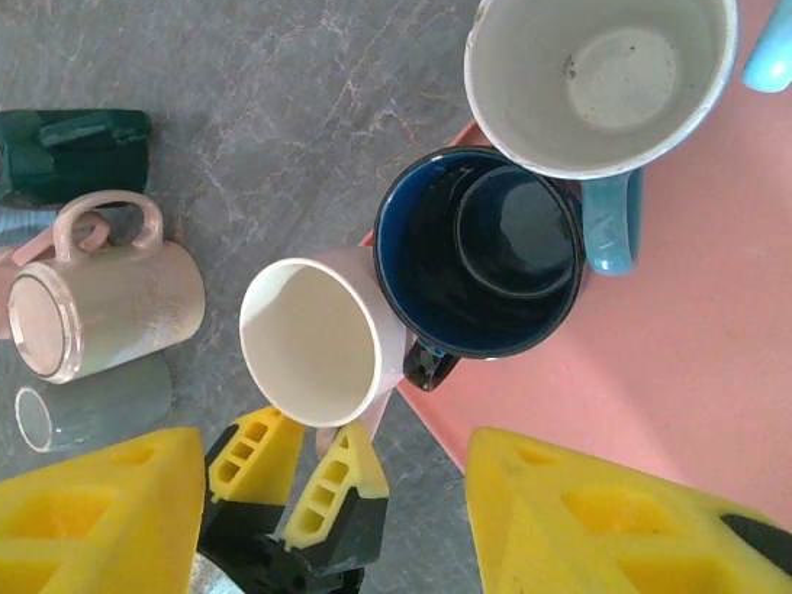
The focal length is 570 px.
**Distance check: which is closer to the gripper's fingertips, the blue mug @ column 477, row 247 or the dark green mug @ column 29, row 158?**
The blue mug.

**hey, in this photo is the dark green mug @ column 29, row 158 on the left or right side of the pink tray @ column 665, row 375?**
Left.

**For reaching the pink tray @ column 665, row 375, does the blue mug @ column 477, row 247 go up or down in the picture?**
Down.

